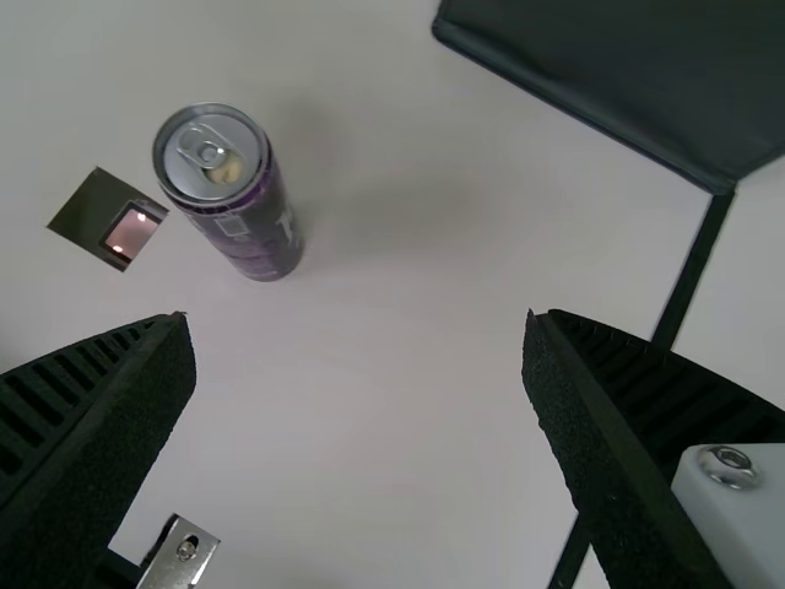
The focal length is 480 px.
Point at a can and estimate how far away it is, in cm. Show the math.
Pixel: (214, 158)
Endpoints: (196, 227), (272, 153)
Apparent size = √((272 − 196)² + (227 − 153)²) = 106 px
Physical size ≈ 5.4 cm
Depth = focal length × physical size / apparent size = 480 × 5.4 / 106 = 24.5 cm
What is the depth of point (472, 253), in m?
0.39
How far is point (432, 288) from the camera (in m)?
0.38
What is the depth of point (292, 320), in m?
0.36
